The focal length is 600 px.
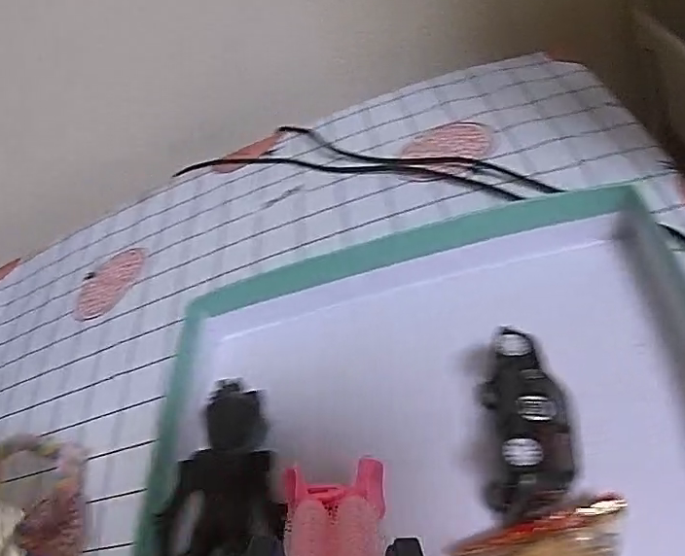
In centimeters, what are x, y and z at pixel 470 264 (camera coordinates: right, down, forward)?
(6.0, -0.7, 28.1)

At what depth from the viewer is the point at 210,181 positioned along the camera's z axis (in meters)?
0.474

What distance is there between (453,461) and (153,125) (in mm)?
423

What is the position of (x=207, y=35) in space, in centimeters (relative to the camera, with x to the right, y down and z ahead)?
(-10.9, -20.7, 46.6)

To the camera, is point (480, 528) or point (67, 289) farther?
point (67, 289)

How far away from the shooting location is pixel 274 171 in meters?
0.442

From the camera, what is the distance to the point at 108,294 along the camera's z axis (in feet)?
1.357

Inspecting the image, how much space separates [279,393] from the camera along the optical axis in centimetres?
27.3

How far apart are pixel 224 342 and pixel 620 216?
0.210m

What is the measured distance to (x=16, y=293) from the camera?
19.25 inches

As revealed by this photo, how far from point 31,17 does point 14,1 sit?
0.024 m

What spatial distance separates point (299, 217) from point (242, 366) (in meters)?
0.123

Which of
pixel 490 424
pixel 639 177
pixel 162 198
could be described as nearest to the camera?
pixel 490 424

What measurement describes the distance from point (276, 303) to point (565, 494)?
17.7 centimetres

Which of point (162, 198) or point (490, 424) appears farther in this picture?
point (162, 198)

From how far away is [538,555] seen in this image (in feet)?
0.515

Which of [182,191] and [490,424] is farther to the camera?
[182,191]

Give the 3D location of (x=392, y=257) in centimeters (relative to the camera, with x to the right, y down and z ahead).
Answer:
(2.4, -1.0, 28.4)

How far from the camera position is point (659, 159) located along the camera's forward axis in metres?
0.304

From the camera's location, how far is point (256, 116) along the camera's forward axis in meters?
0.516

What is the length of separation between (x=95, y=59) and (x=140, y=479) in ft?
1.218

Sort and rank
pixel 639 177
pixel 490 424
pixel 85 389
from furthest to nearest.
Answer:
pixel 85 389 → pixel 639 177 → pixel 490 424

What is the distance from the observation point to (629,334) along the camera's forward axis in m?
0.227
